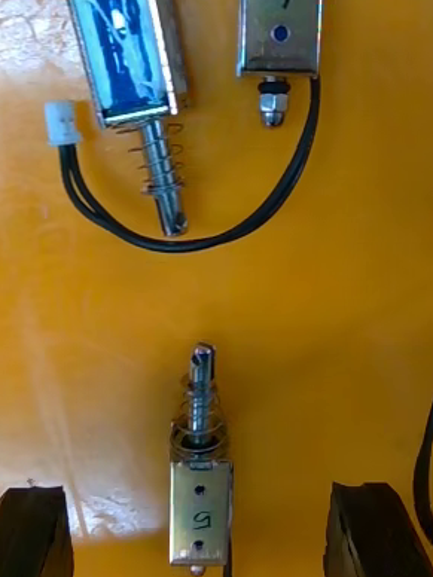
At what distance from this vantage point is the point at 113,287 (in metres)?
0.130

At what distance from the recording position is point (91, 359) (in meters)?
0.137

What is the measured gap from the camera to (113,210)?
0.123m

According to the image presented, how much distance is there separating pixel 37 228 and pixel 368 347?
8.0 cm

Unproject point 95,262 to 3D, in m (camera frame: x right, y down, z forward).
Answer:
(-0.026, -0.006, 0.127)

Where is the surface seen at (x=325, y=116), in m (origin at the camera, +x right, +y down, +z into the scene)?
(0.022, -0.035, 0.117)

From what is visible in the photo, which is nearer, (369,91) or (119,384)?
(369,91)

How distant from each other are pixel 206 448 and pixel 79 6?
0.094 m

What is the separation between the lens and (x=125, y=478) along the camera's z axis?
0.150 m

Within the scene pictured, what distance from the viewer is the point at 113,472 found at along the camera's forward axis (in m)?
0.149

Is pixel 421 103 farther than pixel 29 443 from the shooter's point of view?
No

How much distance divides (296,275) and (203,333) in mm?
25

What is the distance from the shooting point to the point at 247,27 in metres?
0.096

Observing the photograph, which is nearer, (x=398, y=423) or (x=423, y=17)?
(x=423, y=17)

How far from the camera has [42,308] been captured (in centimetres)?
13.1

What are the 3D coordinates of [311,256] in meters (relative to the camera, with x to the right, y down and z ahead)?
(0.021, -0.007, 0.129)

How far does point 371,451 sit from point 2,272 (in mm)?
99

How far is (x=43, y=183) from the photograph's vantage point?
12.0 centimetres

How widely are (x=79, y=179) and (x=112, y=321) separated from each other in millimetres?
37

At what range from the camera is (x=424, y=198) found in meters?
0.125
